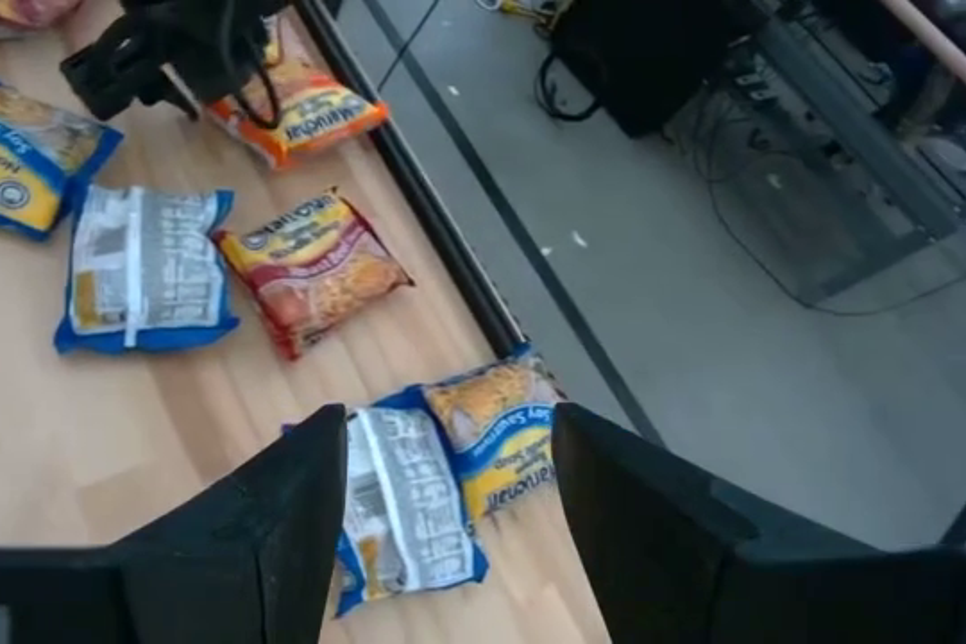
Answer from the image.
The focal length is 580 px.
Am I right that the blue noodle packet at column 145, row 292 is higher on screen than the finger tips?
Yes.
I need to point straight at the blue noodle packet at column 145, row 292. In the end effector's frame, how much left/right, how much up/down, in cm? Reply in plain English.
To line the gripper up with the blue noodle packet at column 145, row 292 in its own frame, it should move 18.1 cm to the left and 5.8 cm down.
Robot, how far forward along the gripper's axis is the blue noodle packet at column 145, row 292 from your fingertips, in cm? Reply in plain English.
Along where the gripper points, the separation between its tips and the blue noodle packet at column 145, row 292 is 27.3 cm.
